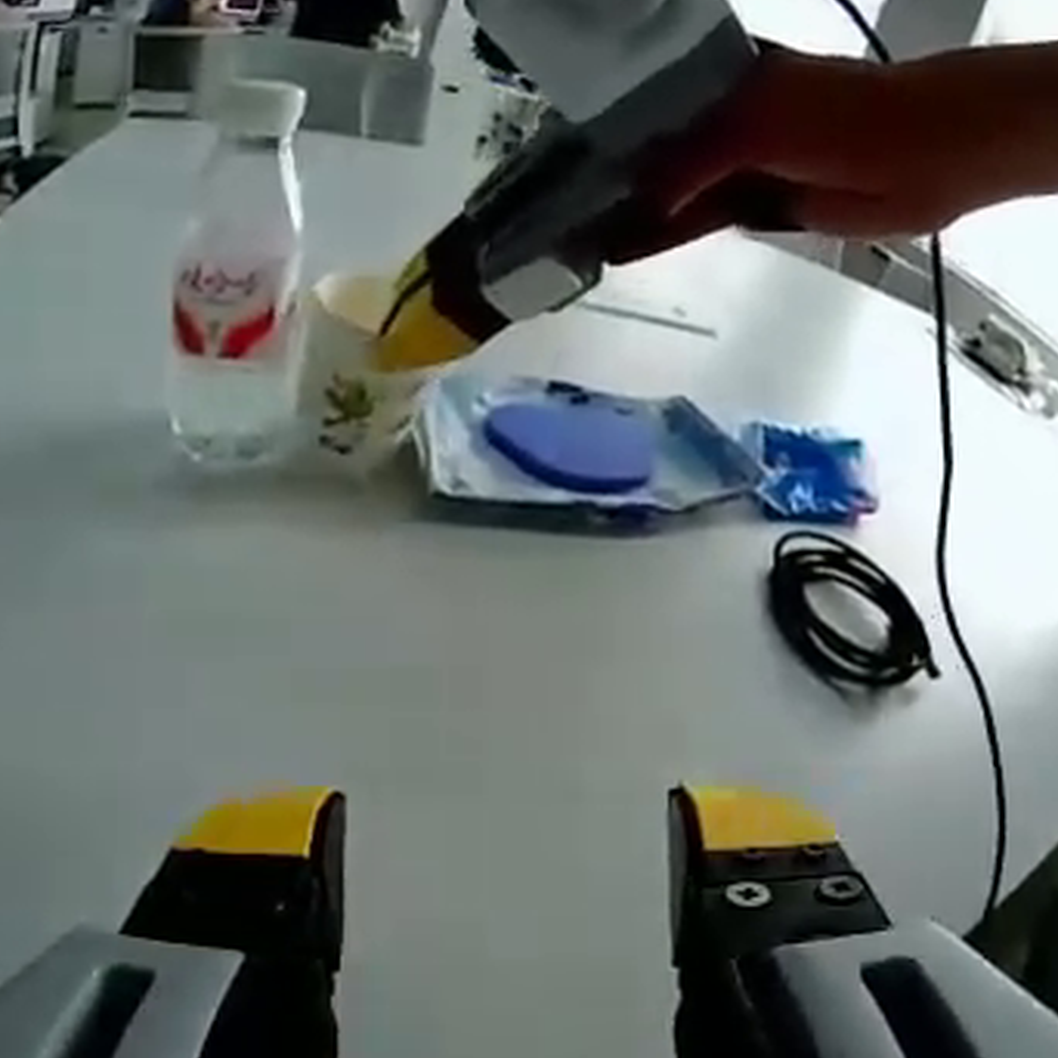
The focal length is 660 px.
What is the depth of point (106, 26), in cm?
276.5
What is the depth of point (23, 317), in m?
0.327
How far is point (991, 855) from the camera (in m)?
0.232
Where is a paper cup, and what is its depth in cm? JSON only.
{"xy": [354, 406], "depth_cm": 27.6}
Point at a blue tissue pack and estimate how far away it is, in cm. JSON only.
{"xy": [505, 443], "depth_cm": 34.9}
